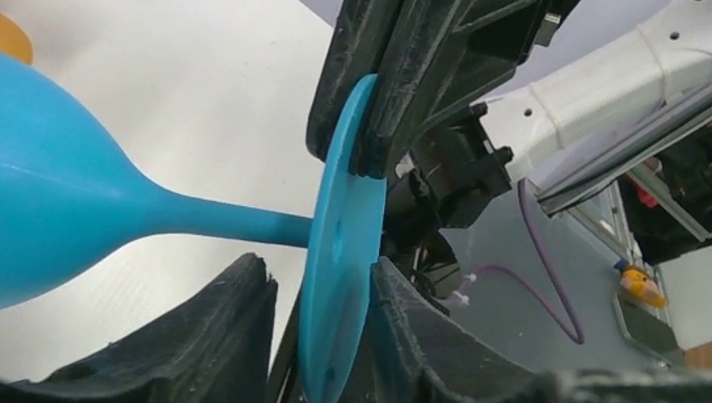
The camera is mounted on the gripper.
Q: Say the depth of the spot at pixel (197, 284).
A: 413 millimetres
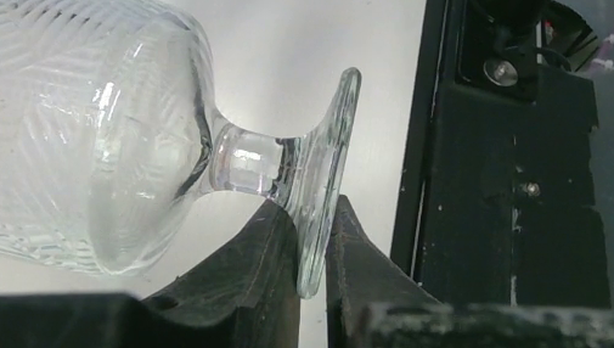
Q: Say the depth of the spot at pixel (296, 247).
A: 114 millimetres
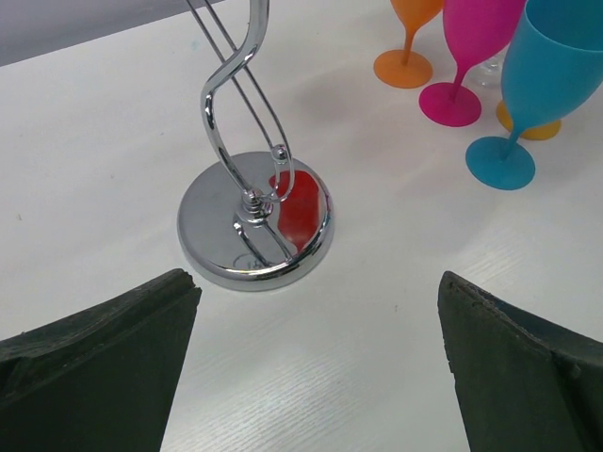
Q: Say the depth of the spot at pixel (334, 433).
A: 299 millimetres
